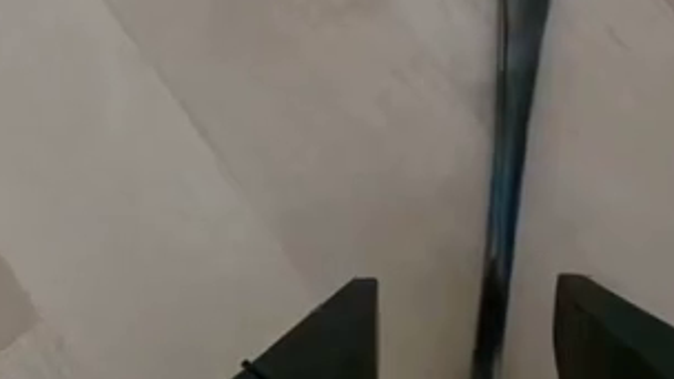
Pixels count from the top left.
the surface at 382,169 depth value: 146 mm
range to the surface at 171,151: 150 mm
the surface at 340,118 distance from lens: 148 mm
